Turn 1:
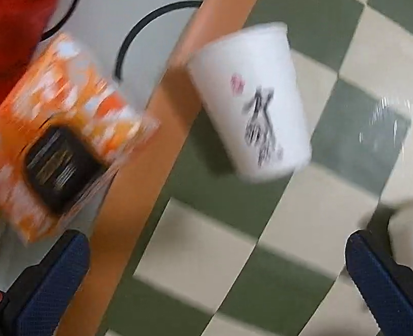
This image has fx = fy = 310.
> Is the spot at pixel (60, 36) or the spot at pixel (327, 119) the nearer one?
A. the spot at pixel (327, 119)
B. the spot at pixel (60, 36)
B
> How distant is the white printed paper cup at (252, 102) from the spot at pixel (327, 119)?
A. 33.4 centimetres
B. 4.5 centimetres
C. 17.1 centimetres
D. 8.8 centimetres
D
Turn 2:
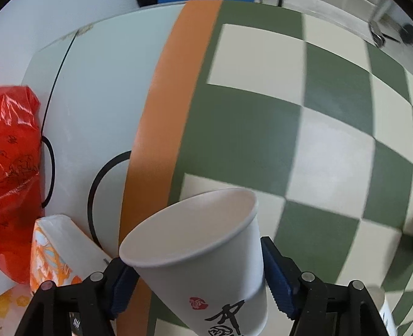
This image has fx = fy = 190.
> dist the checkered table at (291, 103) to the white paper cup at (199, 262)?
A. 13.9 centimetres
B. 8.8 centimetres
A
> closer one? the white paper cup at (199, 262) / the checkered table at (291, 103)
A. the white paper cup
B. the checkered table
A
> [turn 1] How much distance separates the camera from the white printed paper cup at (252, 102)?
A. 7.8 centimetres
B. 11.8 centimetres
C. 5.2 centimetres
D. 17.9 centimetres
D
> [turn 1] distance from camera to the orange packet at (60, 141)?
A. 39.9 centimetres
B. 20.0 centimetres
B
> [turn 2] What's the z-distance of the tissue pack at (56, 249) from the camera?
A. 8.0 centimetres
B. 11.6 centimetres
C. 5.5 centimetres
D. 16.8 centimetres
B
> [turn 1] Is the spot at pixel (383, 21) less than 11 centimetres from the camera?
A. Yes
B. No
B
